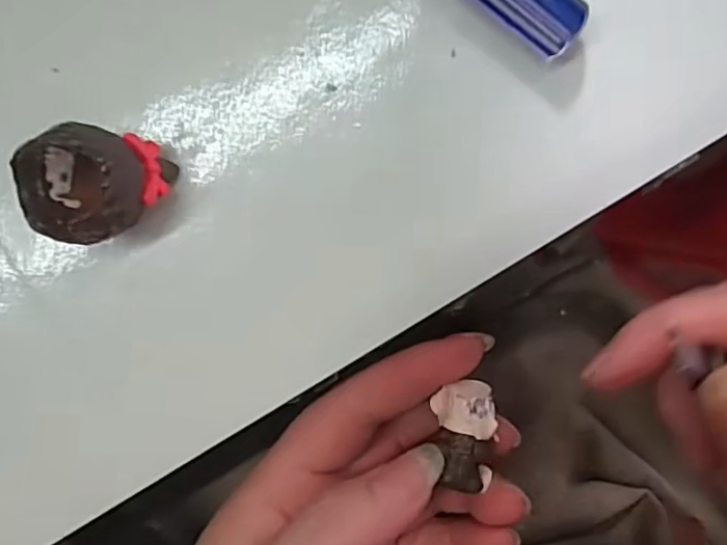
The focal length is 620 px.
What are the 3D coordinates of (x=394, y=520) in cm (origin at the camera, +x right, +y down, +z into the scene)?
(0.9, 6.5, 16.3)

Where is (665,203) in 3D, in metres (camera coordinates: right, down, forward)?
(0.303, -0.069, 0.585)

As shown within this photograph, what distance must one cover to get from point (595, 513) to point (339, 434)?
152mm

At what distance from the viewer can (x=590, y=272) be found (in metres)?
0.300

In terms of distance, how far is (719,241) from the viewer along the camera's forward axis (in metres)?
0.538

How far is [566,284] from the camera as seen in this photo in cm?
30.3

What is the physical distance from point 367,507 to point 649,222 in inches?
21.48

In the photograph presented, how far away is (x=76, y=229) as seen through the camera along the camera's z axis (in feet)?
0.455

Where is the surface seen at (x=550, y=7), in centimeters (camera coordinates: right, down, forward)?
(4.3, -6.1, 13.7)

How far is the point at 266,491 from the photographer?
0.618ft

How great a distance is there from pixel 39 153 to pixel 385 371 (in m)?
0.102

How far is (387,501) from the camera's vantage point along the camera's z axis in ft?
0.539

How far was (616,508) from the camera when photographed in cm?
27.6

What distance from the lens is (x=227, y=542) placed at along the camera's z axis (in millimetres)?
184

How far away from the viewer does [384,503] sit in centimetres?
16.4
